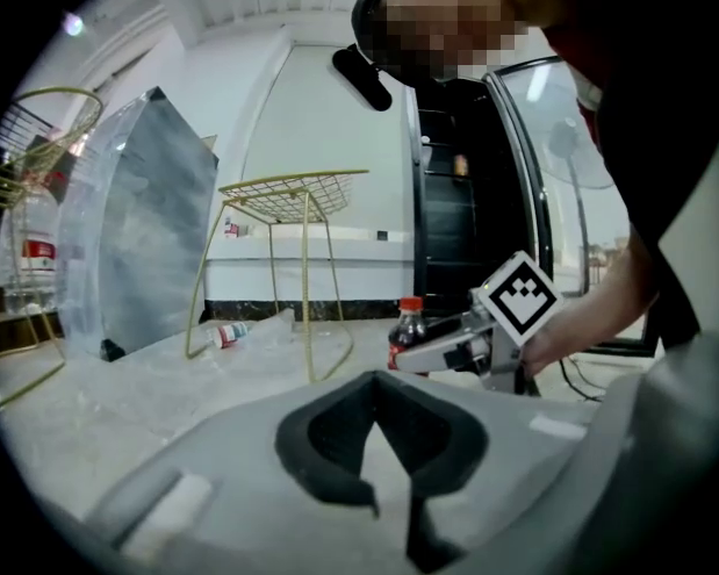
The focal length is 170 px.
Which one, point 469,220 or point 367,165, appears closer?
point 469,220

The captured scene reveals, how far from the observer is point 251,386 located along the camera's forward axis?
295mm

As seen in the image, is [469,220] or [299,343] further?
[469,220]

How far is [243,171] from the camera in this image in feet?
2.92

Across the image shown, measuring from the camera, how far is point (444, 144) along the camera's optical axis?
61.9 centimetres

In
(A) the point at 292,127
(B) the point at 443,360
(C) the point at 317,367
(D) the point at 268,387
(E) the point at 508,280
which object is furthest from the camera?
(A) the point at 292,127

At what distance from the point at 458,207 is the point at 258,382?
914 mm

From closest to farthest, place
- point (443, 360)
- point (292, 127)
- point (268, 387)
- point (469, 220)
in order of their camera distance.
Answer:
point (443, 360), point (268, 387), point (469, 220), point (292, 127)

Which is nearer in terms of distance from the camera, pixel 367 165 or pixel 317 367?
pixel 317 367

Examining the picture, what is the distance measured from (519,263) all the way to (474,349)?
0.10 metres

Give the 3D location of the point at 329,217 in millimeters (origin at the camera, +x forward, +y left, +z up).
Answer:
(1013, 185, 421)

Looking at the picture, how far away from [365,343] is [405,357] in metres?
0.37

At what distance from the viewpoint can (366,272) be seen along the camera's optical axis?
2.715 ft

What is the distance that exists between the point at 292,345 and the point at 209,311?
0.57 meters

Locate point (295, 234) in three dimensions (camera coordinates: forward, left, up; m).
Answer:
(0.877, 0.338, 0.280)

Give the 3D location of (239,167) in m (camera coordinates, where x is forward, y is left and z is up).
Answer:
(0.874, 0.774, 0.756)

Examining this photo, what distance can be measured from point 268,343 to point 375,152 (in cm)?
128.2

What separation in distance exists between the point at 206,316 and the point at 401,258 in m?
1.01

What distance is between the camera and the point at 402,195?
107.4 centimetres

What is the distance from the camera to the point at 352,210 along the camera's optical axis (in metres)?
1.03

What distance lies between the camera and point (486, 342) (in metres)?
0.15

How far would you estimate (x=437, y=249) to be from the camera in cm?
68.4

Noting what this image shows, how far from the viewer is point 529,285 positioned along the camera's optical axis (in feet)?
0.40
